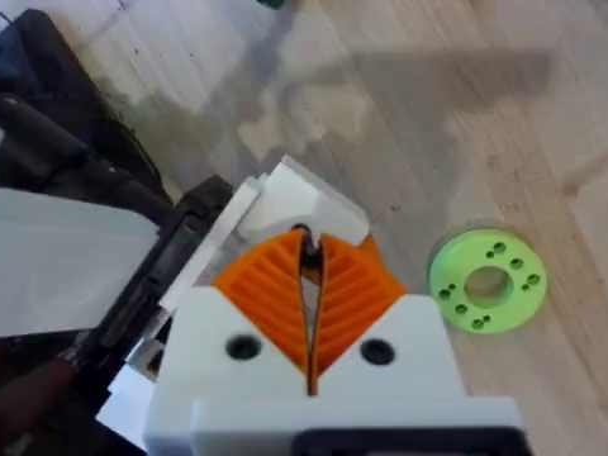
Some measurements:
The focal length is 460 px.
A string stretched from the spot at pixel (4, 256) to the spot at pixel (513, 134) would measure 34 cm.
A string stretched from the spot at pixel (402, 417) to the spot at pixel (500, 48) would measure 32 cm.
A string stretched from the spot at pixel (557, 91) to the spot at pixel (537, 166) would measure 6 cm.
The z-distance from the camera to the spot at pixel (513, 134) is 36 cm.
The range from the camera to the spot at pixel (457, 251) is 38 cm.
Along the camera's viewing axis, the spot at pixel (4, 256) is 16 cm out.
